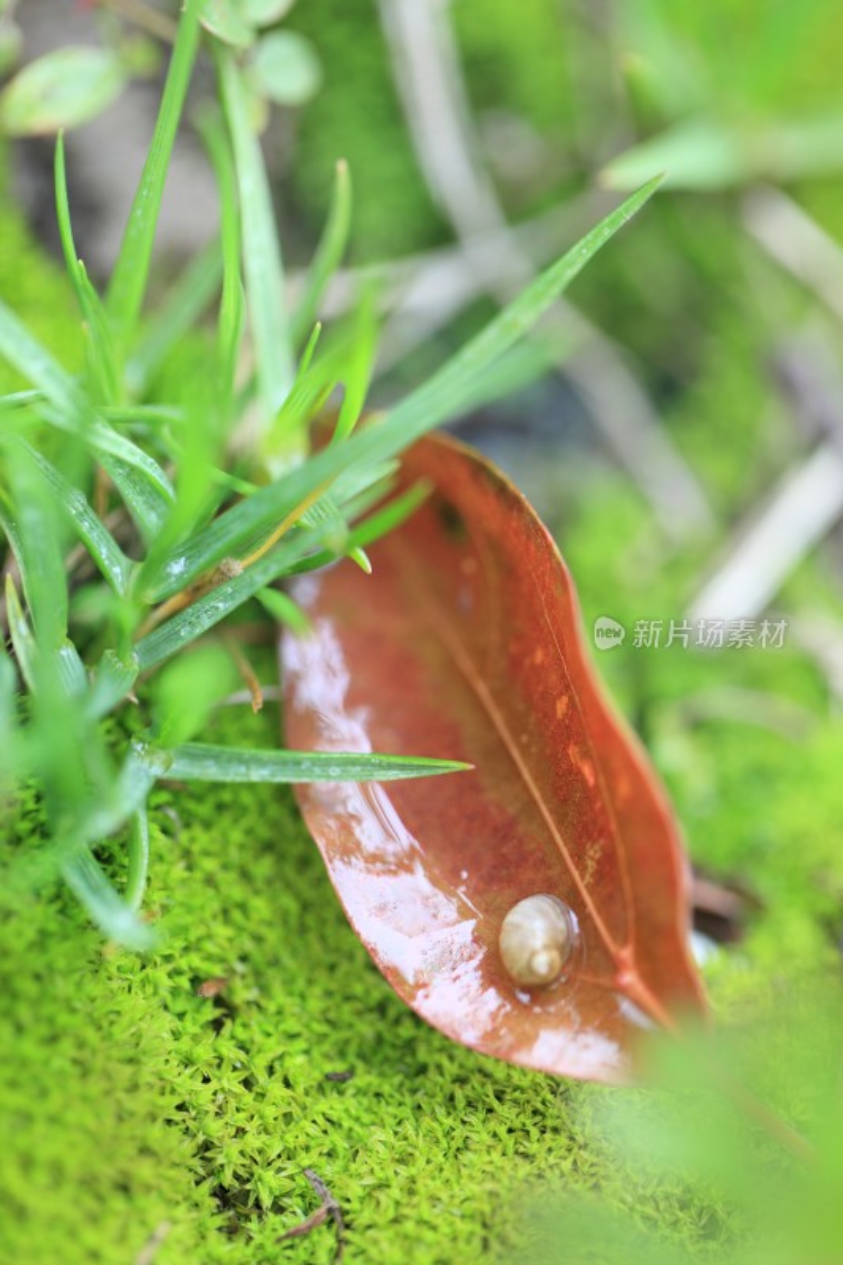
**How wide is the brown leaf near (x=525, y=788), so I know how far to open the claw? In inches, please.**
Looks like 1.1 inches.

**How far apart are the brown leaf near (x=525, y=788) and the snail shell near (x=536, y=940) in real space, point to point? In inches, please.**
0.6 inches or so.

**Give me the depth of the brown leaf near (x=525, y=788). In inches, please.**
About 5.6 inches.

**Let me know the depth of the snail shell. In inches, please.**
Roughly 5.2 inches from the viewpoint.

